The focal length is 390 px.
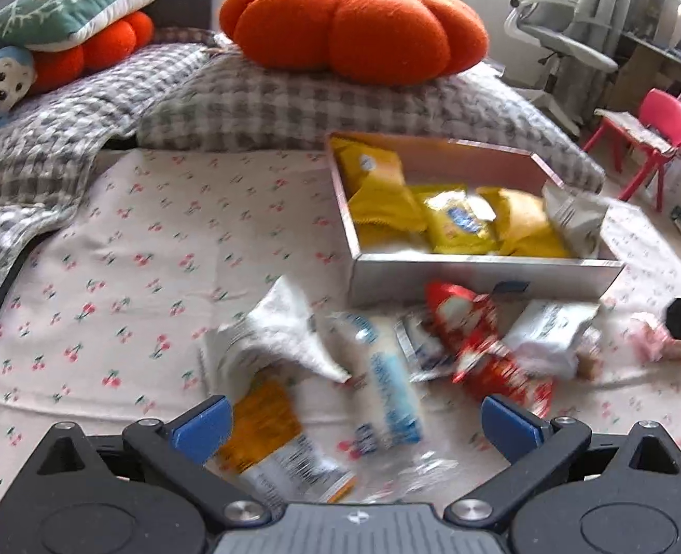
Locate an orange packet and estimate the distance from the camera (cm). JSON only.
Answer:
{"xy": [277, 438], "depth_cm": 18.2}

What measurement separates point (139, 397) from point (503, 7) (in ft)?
8.18

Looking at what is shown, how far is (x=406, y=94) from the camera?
1.423 feet

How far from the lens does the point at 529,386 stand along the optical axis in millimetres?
216

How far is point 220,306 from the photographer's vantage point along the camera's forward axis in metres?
0.27

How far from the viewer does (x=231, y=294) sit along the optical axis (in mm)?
273

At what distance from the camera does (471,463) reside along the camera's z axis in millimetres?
198

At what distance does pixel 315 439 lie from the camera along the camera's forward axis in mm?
204

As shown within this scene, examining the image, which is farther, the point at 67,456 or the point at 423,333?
the point at 423,333

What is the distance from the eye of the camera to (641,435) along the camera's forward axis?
68 millimetres

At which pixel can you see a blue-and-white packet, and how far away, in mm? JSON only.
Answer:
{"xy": [386, 386], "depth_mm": 209}

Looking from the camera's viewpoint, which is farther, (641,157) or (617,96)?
(617,96)

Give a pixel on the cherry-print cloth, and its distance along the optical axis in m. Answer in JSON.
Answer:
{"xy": [116, 277], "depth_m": 0.273}

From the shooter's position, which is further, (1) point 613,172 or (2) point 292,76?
(1) point 613,172

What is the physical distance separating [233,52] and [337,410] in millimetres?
535

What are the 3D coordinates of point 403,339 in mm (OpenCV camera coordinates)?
(40, 39, 237)

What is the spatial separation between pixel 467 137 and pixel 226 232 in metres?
0.31

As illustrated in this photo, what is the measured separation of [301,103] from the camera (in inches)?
16.04

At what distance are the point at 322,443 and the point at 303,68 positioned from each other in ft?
1.32

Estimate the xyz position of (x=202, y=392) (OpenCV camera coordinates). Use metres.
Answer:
(-0.085, 0.068, 0.216)
